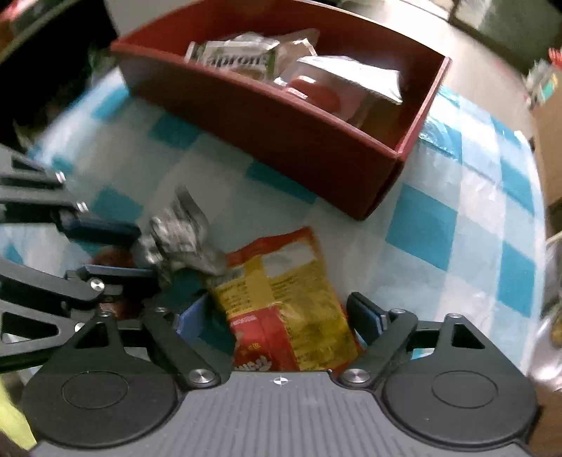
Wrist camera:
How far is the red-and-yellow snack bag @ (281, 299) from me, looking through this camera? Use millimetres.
129 millimetres

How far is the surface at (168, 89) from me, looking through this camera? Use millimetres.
168 millimetres

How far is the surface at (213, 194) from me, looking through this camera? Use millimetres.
164 millimetres

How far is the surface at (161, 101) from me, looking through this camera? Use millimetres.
187 millimetres

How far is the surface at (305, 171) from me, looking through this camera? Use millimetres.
156 millimetres

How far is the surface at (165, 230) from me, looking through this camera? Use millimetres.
132 millimetres

